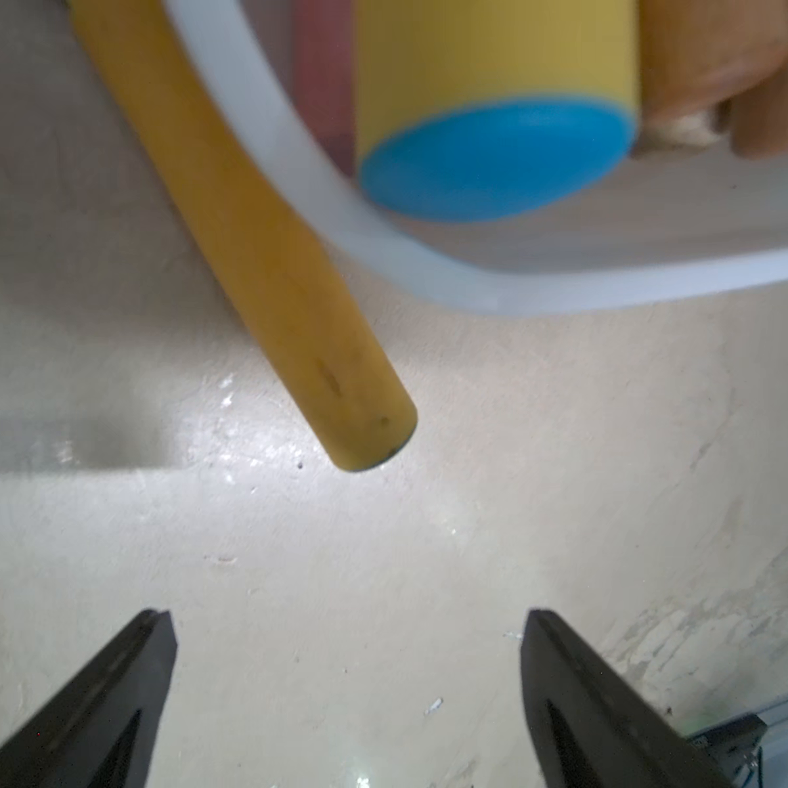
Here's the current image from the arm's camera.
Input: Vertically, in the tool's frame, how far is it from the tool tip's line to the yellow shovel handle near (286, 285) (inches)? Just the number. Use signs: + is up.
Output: +2.5
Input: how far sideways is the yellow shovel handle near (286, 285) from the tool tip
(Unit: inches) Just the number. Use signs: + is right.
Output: -0.5
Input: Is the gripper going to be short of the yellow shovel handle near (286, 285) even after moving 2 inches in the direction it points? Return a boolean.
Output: False
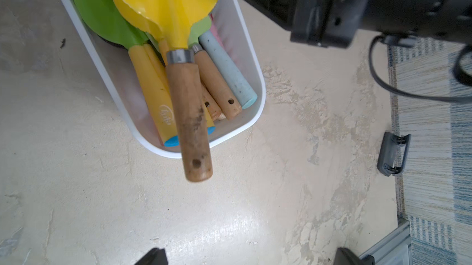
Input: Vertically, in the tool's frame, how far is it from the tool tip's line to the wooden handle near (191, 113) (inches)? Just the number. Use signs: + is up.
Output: +2.0
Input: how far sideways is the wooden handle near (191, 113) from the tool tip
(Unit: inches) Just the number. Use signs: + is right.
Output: -1.6
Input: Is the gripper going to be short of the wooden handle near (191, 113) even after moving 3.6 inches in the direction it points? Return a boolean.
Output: False
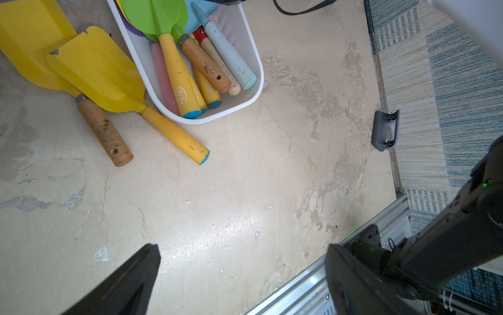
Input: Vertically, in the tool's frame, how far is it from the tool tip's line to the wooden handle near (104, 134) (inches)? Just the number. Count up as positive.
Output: +0.6
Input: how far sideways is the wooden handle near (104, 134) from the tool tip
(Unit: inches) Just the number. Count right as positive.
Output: -6.2
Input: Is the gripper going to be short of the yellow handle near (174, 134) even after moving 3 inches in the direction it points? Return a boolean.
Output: True
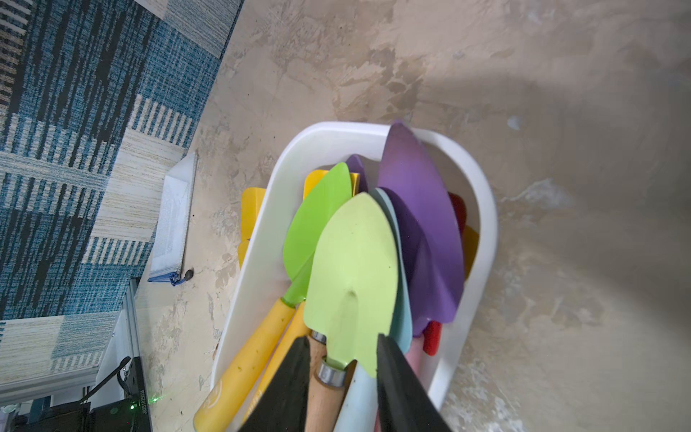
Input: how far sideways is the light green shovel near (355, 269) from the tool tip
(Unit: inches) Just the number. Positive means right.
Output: +0.3
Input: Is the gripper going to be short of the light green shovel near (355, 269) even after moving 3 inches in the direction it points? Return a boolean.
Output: False
